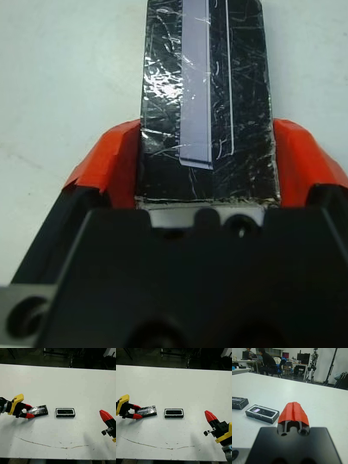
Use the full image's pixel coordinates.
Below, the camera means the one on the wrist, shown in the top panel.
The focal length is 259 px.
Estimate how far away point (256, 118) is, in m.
0.111
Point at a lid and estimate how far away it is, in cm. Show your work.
Pixel: (207, 64)
Edge pixels: (143, 89), (269, 85)
Size in pixels = √((269 - 143)² + (89 - 85)²) = 126 px
True size ≈ 5.6 cm
Distance from the camera = focal length · true size / size in pixels = 259 · 5.6 / 126 = 11.5 cm
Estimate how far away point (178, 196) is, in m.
0.103
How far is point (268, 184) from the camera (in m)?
0.104
